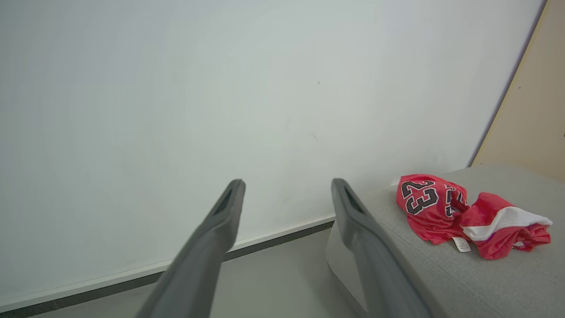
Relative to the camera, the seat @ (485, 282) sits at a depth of 36.0cm.
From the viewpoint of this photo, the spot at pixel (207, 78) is 47.0cm away.
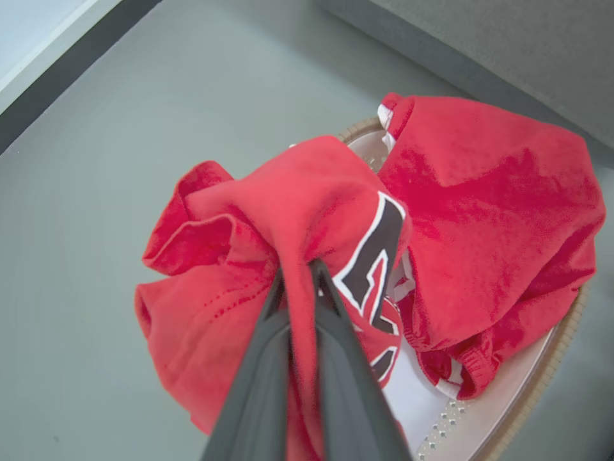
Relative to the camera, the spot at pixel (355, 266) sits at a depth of 10.7cm.
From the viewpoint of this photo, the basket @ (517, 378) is 22.8cm away.
